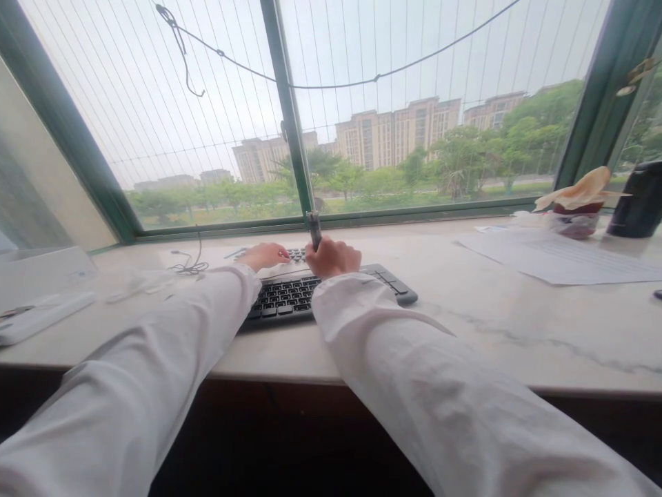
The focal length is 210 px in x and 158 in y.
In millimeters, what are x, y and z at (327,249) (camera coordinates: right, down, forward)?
(-8, 3, 355)

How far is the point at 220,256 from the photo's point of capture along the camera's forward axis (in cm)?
67.1

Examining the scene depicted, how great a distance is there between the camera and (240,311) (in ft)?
0.913

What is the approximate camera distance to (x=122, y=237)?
0.990 m

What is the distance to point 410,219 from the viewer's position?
2.905 ft

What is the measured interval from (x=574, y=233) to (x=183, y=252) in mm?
1180

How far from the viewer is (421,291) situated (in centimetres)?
36.1

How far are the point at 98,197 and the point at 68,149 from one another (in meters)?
0.248

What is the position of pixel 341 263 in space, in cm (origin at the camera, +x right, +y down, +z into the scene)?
(1.5, 3.2, 34.4)

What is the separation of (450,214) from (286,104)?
76.1 centimetres

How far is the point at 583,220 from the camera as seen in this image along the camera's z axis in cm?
54.5

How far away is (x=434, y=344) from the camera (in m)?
0.191

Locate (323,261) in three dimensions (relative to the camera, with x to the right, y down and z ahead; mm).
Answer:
(-14, 29, 350)

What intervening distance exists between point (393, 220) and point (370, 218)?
0.288 feet

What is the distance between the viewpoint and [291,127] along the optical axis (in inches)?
28.02

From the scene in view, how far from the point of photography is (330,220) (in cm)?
93.1
